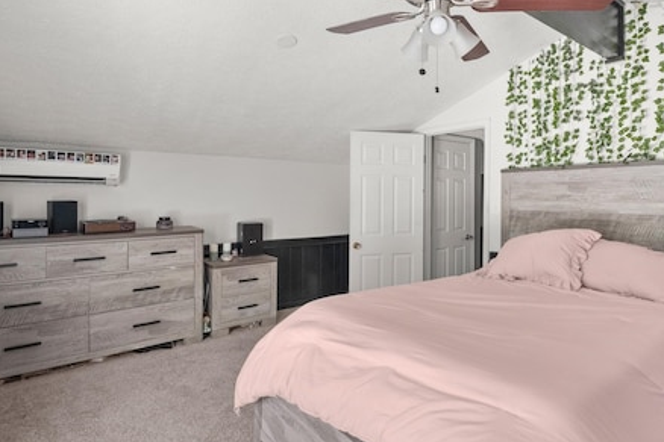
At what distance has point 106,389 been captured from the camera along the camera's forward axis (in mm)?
2966

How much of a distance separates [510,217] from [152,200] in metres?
3.18

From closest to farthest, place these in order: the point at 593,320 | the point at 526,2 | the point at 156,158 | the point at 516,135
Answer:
the point at 526,2 → the point at 593,320 → the point at 516,135 → the point at 156,158

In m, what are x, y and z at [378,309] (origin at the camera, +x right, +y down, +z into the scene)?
(0.24, 0.43, 2.05)

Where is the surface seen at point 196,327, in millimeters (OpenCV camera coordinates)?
(-1109, 891, 3737)

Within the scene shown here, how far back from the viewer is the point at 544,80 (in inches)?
122

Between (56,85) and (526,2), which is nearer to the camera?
(526,2)

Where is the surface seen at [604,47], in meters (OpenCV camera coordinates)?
(1.90, -1.21, 2.59)

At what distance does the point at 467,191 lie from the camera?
15.0 ft

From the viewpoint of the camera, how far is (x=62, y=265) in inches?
128

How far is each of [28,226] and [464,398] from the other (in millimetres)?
3333

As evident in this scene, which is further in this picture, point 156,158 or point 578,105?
point 156,158

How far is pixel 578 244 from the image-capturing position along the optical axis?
246cm

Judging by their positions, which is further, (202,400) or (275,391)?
(202,400)

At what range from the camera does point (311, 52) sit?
8.92ft

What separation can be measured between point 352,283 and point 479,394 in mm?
2821

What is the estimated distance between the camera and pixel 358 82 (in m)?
3.16

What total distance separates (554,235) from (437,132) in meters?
1.78

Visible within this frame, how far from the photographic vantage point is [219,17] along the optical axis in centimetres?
232

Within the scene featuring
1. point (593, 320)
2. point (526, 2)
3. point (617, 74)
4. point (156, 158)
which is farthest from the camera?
point (156, 158)

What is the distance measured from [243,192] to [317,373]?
2.97 metres

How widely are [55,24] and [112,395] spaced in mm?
2192

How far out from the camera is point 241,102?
3230mm
